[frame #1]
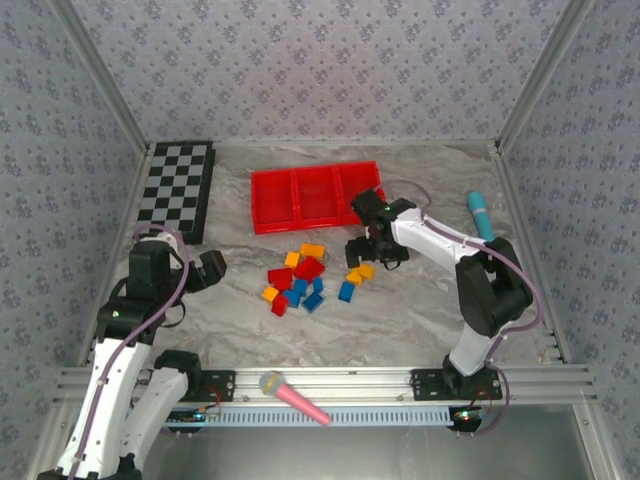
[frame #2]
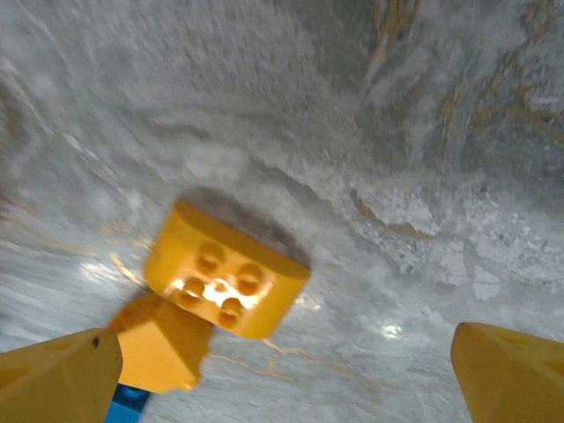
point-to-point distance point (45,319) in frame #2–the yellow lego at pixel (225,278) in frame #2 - 9.7cm
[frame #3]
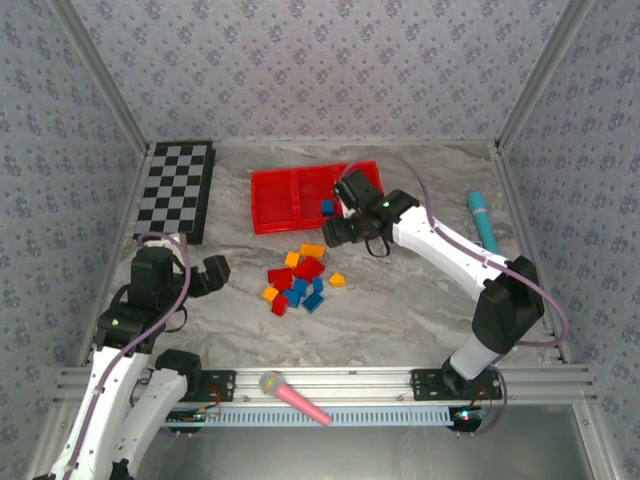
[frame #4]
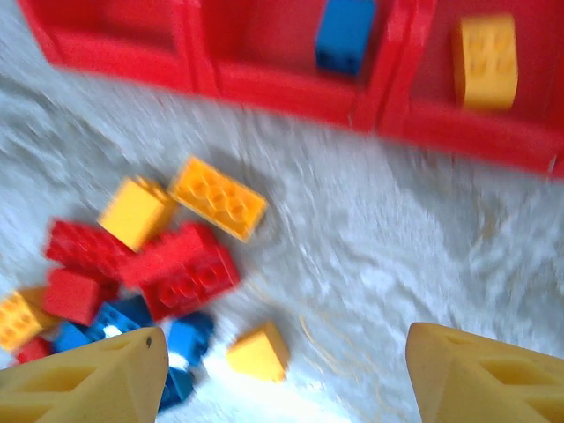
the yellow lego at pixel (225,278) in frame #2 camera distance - 12.5cm
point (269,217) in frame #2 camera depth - 14.0cm
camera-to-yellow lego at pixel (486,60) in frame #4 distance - 22.0cm
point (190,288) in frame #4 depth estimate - 24.0cm
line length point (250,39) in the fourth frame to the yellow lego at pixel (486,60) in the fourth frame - 16.5cm
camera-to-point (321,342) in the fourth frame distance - 24.7cm
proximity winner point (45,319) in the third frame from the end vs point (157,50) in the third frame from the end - point (157,50) in the third frame from the end
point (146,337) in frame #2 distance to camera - 12.2cm
